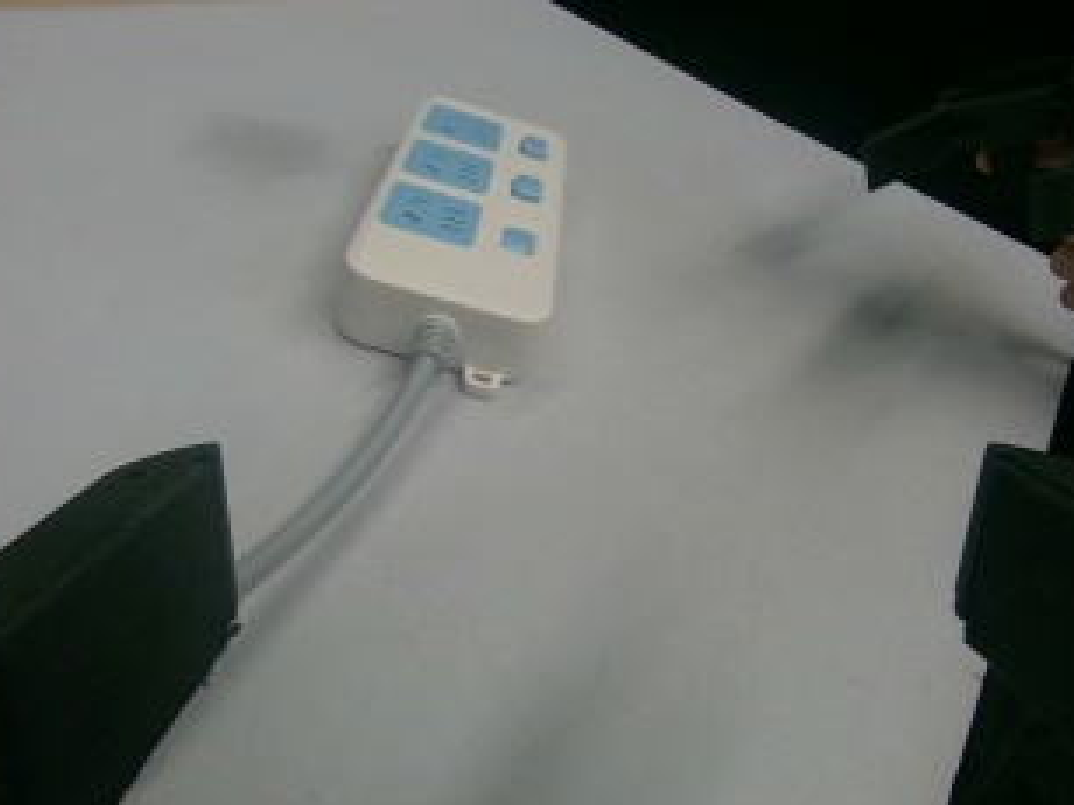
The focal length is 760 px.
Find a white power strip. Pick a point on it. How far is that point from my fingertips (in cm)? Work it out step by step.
Where the fingertips would meet: at (593, 463), depth ~ 11.2 cm
White power strip: at (456, 246), depth ~ 26.4 cm
Forward = object depth - fingertip depth = 26.4 - 11.2 = 15.2 cm
Right of the fingertips ~ -3.3 cm
Down from the fingertips ~ -6.6 cm
Straight-line distance = sqrt(forward**2 + right**2 + down**2) = sqrt(15.2**2 + (-3.3)**2 + (-6.6)**2) = 16.9 cm
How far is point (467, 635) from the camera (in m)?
0.189
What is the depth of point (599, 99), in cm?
49.2
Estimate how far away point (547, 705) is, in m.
0.182
